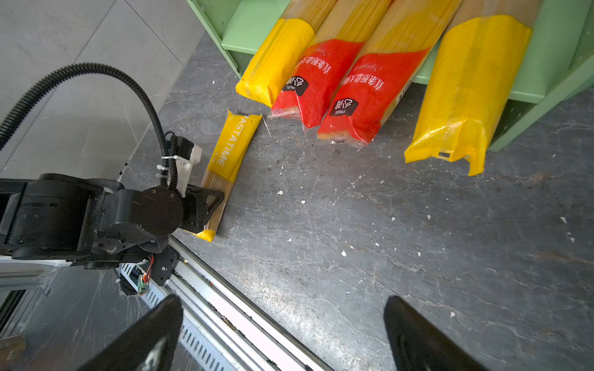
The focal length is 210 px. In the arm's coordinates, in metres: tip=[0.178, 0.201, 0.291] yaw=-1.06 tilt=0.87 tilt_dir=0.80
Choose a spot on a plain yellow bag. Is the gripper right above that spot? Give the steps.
Plain yellow bag: pixel (273, 63)
Spot straight below the gripper: (341, 279)
Gap right in the image ≈ -0.060 m
Gap up in the image ≈ 0.281 m
Image right, in the arm's axes = (cos(yaw), sin(yaw)) = (cos(-1.06), sin(-1.06)) = (0.489, -0.872)
Image up, in the arm's axes = (-sin(yaw), cos(yaw)) = (0.872, 0.489)
Move = gap right * image right + gap up * image up = -0.060 * (0.489, -0.872) + 0.281 * (0.872, 0.489) = (0.216, 0.190) m
Target = tip + move = (0.178, 0.201) + (0.216, 0.190) = (0.394, 0.391) m
Length of the move = sqrt(0.216^2 + 0.190^2) = 0.288 m
Lined up (within 0.02 m)? 0.288 >= 0.02, so no
